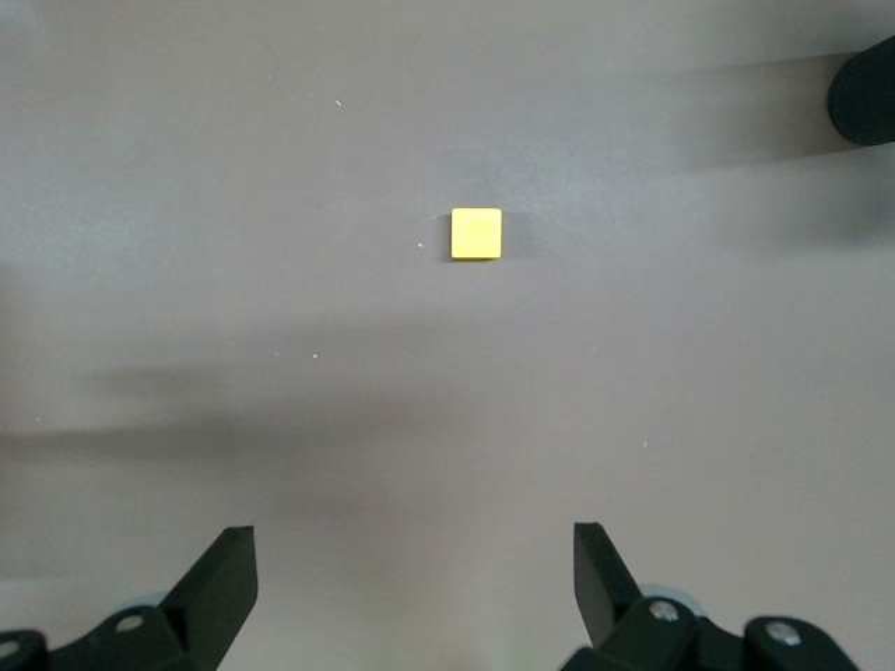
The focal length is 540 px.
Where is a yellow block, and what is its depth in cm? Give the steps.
Pixel: (473, 224)
Edges: (452, 232), (501, 232)
Size in pixels = 501 - 452 = 49 px
Real size: about 4.9 cm
Depth = focal length * real size / size in pixels = 540 * 4.9 / 49 = 54.0 cm
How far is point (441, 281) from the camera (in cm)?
59.7
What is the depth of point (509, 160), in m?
0.574
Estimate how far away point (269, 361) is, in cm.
61.8
